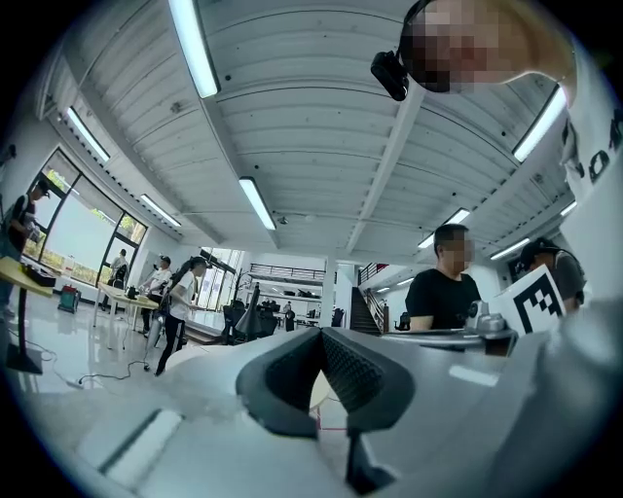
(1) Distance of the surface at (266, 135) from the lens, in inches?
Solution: about 49.7 in
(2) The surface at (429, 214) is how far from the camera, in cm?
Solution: about 201.4 cm
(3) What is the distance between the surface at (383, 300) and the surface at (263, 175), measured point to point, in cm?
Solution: about 615.2 cm
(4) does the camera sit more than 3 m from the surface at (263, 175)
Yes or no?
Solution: no
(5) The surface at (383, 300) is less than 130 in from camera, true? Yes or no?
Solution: no
